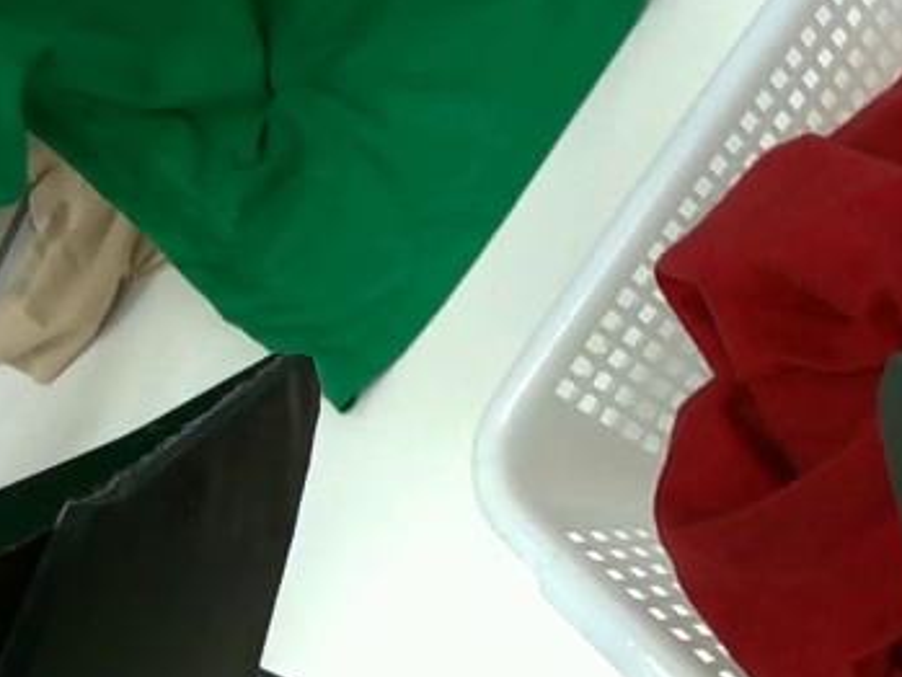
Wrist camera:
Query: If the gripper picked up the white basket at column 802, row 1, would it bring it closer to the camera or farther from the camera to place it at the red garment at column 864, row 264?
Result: closer
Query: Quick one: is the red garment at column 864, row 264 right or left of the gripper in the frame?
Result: right
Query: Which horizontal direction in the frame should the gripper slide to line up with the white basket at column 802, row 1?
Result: right
